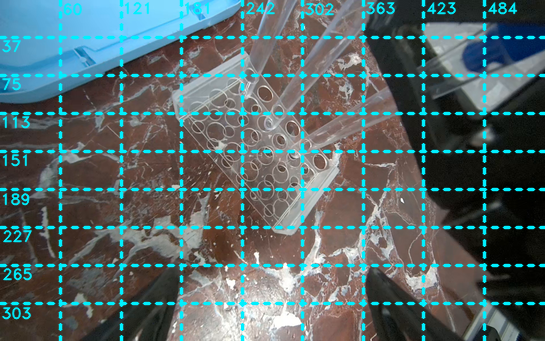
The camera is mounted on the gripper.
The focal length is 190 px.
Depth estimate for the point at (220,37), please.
20.3 centimeters

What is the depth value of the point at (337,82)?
25.6 centimeters

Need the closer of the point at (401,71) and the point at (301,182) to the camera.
The point at (401,71)

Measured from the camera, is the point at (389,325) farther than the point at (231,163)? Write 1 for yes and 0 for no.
0

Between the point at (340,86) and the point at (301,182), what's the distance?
14.3 centimeters

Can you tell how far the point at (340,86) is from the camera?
25.6 centimeters

